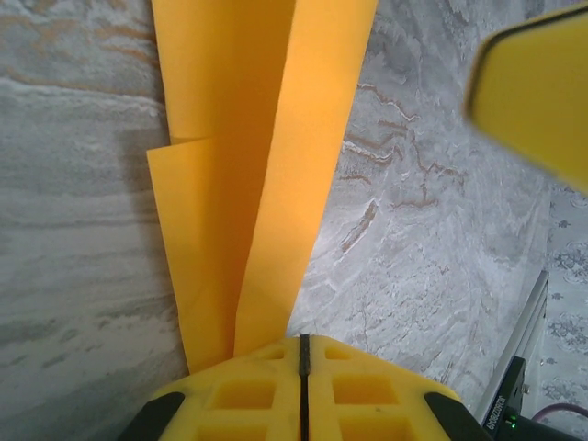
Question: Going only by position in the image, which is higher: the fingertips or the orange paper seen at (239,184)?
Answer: The orange paper seen at (239,184).

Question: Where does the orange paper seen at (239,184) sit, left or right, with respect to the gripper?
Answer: Left.

